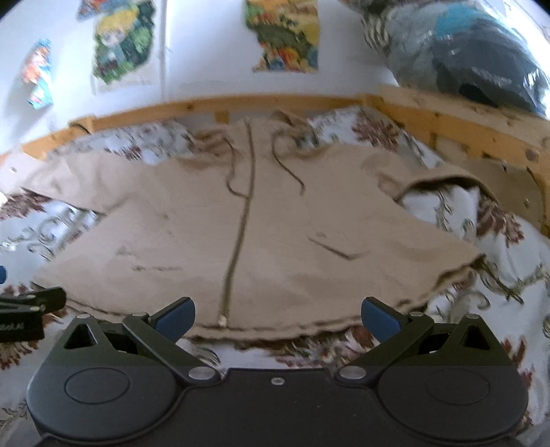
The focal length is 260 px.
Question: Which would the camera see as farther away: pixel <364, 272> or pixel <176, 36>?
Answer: Pixel <176, 36>, it's more distant.

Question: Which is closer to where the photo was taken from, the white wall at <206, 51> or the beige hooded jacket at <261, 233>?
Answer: The beige hooded jacket is the nearer one.

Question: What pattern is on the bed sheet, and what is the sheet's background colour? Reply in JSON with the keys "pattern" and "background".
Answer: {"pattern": "floral", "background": "white"}

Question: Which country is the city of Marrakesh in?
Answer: Marrakesh is in Morocco.

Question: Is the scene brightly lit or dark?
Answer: The scene is brightly and fairly evenly lit.

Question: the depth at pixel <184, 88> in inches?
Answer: The depth is 29.3in.

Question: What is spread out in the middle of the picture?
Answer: It is a beige hooded jacket laid out flat with its sleeves spread.

